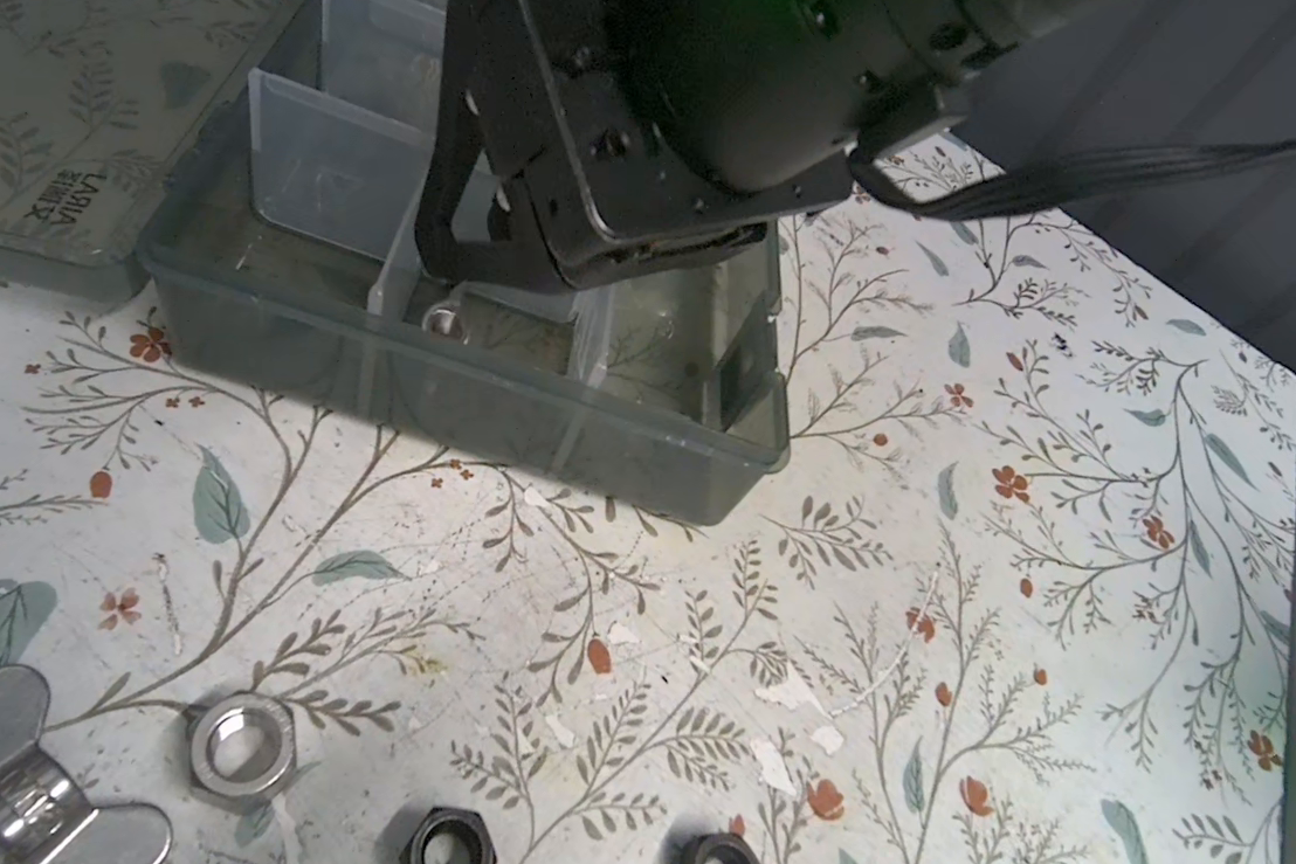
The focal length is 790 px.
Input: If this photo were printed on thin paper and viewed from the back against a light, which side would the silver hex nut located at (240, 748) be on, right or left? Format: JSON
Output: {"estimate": "right"}
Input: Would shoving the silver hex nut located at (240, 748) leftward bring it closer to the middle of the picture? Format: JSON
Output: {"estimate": "no"}
